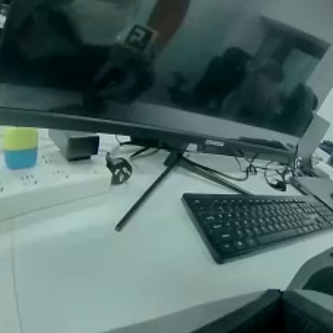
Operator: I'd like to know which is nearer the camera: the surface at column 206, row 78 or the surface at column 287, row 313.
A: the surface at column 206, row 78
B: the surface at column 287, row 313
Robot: B
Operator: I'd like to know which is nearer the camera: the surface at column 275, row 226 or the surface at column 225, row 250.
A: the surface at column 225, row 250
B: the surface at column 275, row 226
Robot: A
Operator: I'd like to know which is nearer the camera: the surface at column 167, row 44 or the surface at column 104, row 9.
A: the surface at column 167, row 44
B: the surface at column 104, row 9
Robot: B
